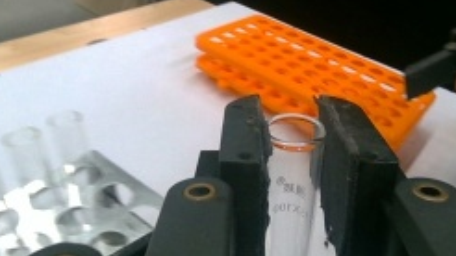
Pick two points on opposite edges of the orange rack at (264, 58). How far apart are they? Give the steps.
True span ~ 24.2 cm
Opposite edges: (200, 35), (414, 124)
Span in pixels = sqrt((414 - 200)**2 + (124 - 35)**2) = 232 px
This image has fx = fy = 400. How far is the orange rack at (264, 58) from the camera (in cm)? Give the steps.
Distance from the camera = focal length * true span / span in pixels = 400 * 24.2 / 232 = 41.7 cm
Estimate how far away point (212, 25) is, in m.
0.594
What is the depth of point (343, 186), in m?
0.083
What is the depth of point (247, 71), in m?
0.413
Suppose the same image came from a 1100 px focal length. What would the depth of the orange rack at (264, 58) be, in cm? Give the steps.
Distance from the camera = focal length * true span / span in pixels = 1100 * 24.2 / 232 = 114.7 cm
